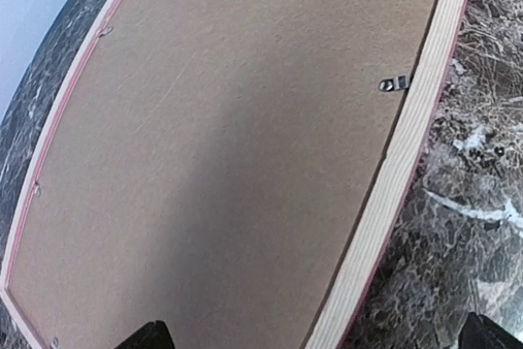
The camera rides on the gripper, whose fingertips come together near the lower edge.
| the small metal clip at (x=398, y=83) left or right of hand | right |
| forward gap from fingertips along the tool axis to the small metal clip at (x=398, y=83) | 13.3cm |
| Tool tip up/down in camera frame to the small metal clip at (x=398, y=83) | up |
